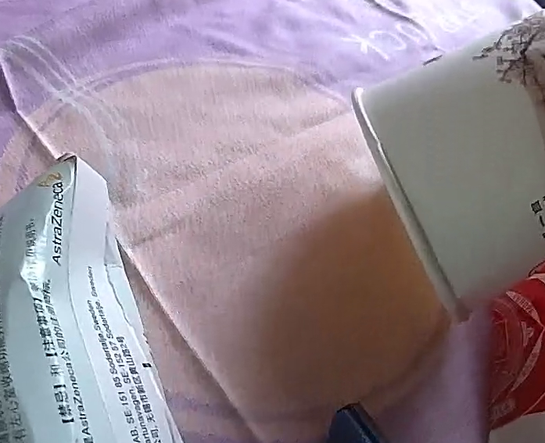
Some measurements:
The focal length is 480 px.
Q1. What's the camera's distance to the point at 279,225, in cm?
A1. 15.4 cm

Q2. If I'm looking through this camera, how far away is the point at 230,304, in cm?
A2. 13.2 cm

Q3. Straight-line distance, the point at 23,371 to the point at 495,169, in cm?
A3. 11.7 cm

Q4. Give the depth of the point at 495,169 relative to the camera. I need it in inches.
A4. 4.6 in

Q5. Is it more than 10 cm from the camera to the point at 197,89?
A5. yes

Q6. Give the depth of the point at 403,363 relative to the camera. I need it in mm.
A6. 134 mm

